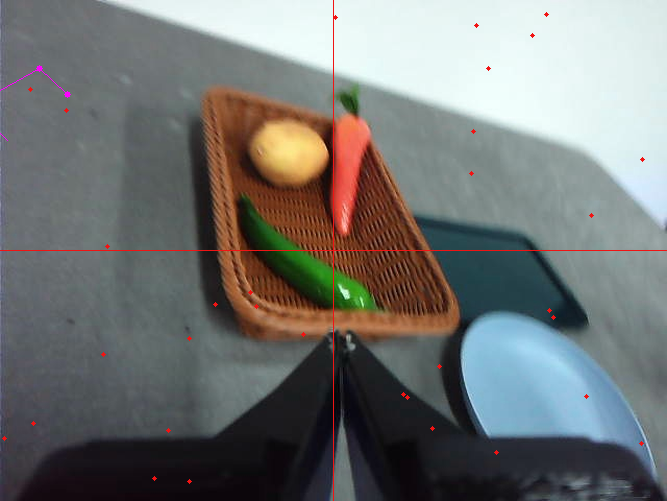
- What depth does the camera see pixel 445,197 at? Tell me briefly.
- The distance between the lens and pixel 445,197 is 662 millimeters.
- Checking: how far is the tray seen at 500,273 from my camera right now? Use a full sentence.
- From the look of it, the tray seen at 500,273 is 576 millimeters from the camera.
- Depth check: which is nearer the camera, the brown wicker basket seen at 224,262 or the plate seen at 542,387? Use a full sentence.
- Looking at the brown wicker basket seen at 224,262 and the plate seen at 542,387, what sits nearer the lens is the brown wicker basket.
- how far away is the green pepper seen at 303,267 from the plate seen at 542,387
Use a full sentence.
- Between the plate seen at 542,387 and the green pepper seen at 303,267, the distance is 269 millimeters.
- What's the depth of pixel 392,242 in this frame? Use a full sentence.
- Relative to the camera, pixel 392,242 sits at a depth of 452 millimeters.
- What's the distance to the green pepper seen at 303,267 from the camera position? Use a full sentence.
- The distance between the lens and the green pepper seen at 303,267 is 377 millimeters.
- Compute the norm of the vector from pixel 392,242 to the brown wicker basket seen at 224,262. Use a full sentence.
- distance from pixel 392,242 to the brown wicker basket seen at 224,262 is roughly 187 millimeters
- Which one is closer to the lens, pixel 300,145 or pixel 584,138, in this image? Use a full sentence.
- In the comparison between pixel 300,145 and pixel 584,138, the closer to the camera is pixel 300,145.
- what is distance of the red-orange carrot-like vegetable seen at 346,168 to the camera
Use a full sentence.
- From the lens, the red-orange carrot-like vegetable seen at 346,168 is about 490 millimeters away.
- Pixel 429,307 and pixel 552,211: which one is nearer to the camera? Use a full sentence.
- Looking at pixel 429,307 and pixel 552,211, the camera sits closer to pixel 429,307.
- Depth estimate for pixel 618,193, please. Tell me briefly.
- The depth at pixel 618,193 is 1033 millimeters.
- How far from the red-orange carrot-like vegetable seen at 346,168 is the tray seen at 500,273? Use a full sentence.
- Measured in 3D, the distance from the tray seen at 500,273 to the red-orange carrot-like vegetable seen at 346,168 is 236 millimeters.
